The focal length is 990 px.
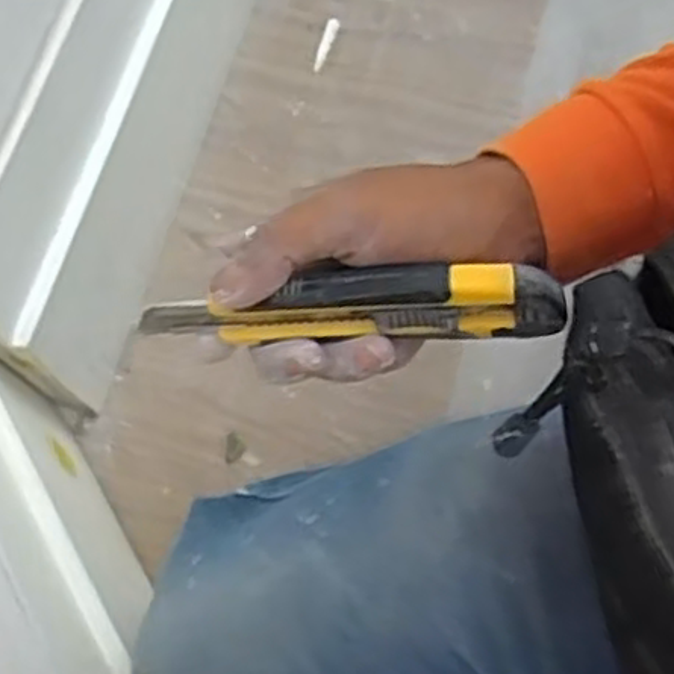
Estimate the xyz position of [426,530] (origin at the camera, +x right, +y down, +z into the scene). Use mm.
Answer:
(47, 100, 522)

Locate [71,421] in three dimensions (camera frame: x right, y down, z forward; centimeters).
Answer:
(-23.2, 7.4, 89.2)

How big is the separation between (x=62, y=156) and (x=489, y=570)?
52.3cm

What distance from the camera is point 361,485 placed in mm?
568

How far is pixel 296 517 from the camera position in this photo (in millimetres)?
577

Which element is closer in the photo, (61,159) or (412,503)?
(412,503)

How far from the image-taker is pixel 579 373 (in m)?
0.353

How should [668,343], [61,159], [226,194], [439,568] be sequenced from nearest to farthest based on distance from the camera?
[668,343], [439,568], [61,159], [226,194]

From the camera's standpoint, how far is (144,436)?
2.901ft

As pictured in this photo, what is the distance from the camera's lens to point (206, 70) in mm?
1312

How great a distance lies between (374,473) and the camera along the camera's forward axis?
57.4 centimetres

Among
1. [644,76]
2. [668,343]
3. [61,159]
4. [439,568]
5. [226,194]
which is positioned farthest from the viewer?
[226,194]

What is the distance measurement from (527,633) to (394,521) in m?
0.088

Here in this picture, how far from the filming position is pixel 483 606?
0.510 meters

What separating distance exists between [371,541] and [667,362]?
0.248 m

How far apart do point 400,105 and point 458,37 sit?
0.103 metres

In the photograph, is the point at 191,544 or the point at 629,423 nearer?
the point at 629,423

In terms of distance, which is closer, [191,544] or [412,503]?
[412,503]

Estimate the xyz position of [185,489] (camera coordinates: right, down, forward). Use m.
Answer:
(-0.129, 0.130, 0.870)

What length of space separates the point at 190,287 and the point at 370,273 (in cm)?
56.9

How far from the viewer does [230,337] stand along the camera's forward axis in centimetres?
40.7

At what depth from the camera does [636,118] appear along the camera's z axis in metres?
0.404

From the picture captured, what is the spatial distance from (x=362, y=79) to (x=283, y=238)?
65.9 centimetres
